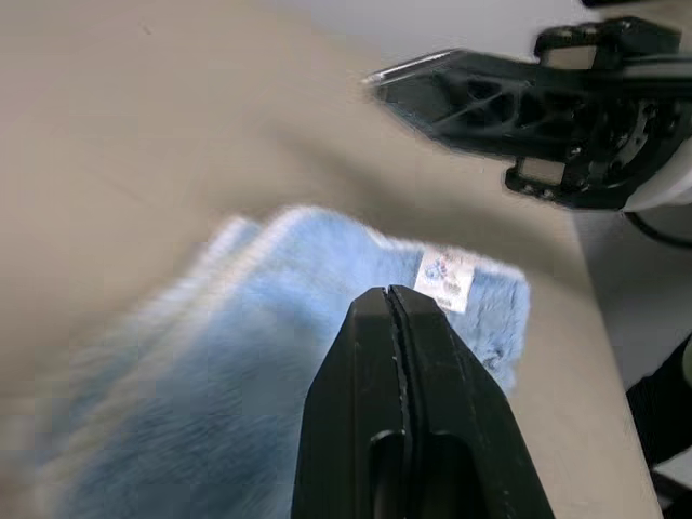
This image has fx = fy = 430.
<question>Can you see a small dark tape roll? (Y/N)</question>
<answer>N</answer>
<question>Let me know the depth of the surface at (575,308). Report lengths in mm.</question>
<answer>Roughly 281 mm.</answer>
